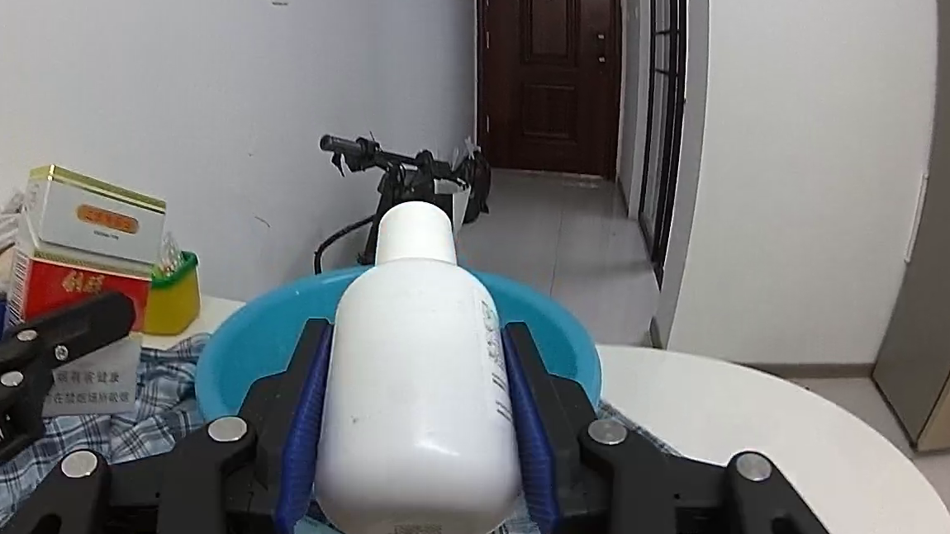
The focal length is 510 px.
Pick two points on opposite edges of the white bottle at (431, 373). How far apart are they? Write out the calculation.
Physical size ≈ 3.4 cm
Endpoints: (327, 386), (503, 365)
Apparent size = √((503 − 327)² + (386 − 365)²) = 177 px
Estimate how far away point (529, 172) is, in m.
4.255
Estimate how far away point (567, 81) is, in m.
3.924
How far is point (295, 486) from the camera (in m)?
0.070
